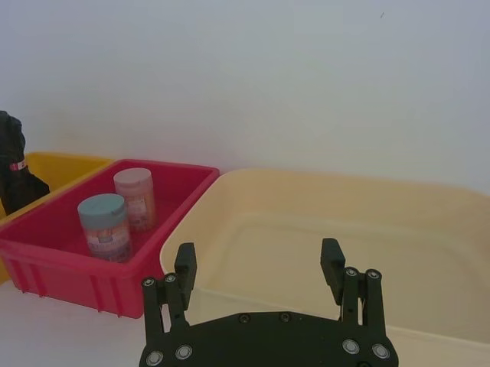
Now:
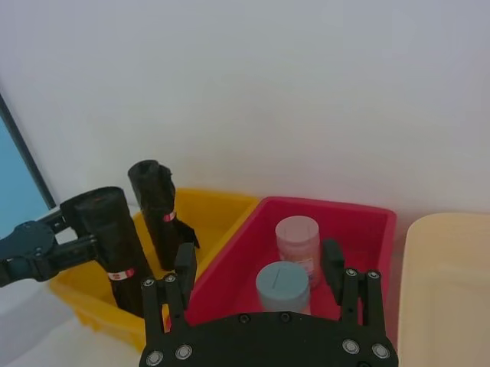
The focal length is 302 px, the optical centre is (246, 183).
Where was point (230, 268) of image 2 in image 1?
[69, 208]
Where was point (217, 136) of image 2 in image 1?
[78, 102]
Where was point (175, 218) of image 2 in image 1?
[25, 169]
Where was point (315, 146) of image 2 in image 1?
[159, 114]
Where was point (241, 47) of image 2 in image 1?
[95, 23]
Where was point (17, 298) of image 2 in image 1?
out of view
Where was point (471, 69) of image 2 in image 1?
[254, 58]
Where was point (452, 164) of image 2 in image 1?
[252, 131]
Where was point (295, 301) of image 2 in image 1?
[108, 216]
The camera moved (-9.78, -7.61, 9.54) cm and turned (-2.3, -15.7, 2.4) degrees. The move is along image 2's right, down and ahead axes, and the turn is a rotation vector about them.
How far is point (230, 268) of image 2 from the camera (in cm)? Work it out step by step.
In image 1: (69, 208)
Lens distortion: small
Without the rotation = (69, 208) rotated by (2.3, 15.7, -2.4) degrees = (168, 199)
Parallax in y = 199 - 268 = -69 px
Pixels from centre = 199 - 183 = 16 px
Depth = (focal length * move down - pixels from centre * move ahead) / parallax = (302 * (-7.61) - 16 * 9.54) / (-69) = (-2298.22 - 152.64) / (-69) = -2450.86 / (-69) = 35.5 cm
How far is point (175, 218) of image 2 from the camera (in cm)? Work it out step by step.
In image 1: (25, 169)
Lens distortion: small
Without the rotation = (25, 169) rotated by (2.3, 15.7, -2.4) degrees = (132, 166)
Parallax in y = 166 - 218 = -52 px
Pixels from centre = 166 - 183 = -17 px
Depth = (focal length * move down - pixels from centre * move ahead) / parallax = (302 * (-7.61) - (-17) * 9.54) / (-52) = (-2298.22 - (-162.18)) / (-52) = -2136.04 / (-52) = 41.1 cm
